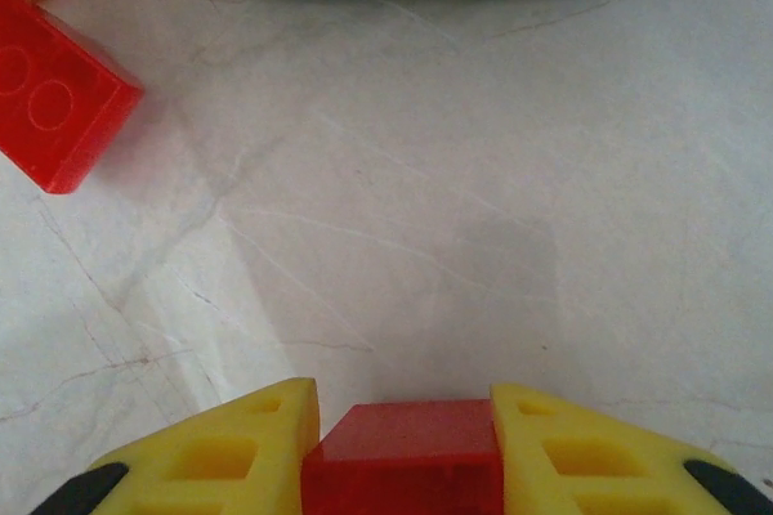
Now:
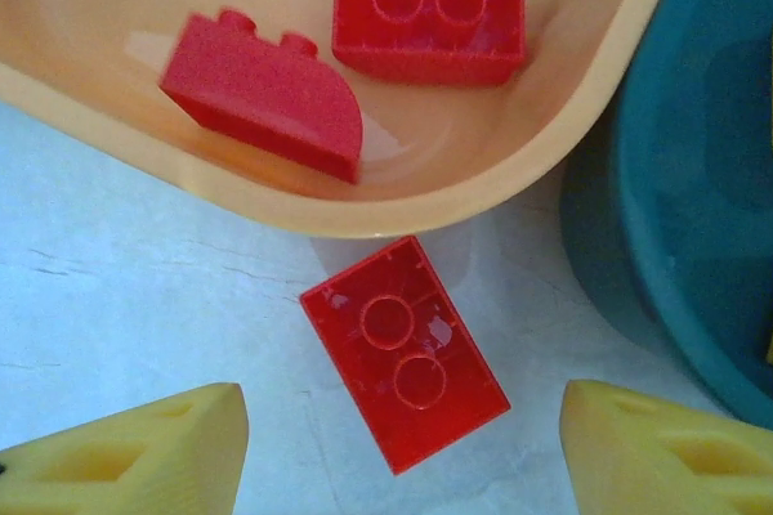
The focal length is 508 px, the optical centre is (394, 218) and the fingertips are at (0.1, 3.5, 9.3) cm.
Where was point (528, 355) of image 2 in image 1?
[210, 72]
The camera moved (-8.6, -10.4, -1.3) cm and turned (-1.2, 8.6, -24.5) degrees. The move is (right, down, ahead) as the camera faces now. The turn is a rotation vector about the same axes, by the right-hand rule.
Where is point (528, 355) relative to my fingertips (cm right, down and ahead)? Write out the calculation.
Same point in image 1: (210, 72)
Lens distortion: small
With the camera's turn undone = (210, 72) rotated by (1.2, -8.6, 24.5) degrees = (206, -32)
Disparity in y = -32 - 355 = -387 px
Pixels from centre = -32 - 218 = -250 px
Depth = (focal length · move down - pixels from centre · move ahead) / disparity = (508 · (-10.4) - (-250) · (-1.3)) / (-387) = (-5283.2 - 325) / (-387) = -5608.2 / (-387) = 14.5 cm
Right of the camera = (x - centre x) · depth / focal length = (528 - 394) · 14.5 / 508 = 3.8 cm
Down from the camera = (y - centre y) · depth / focal length = (355 - 218) · 14.5 / 508 = 3.9 cm
From the fingertips = (right, down, depth) - fingertips = (3.8, 3.9, 14.5) - (0.1, 3.5, 9.3) = (3.7, 0.4, 5.2) cm
Between the fingers? no
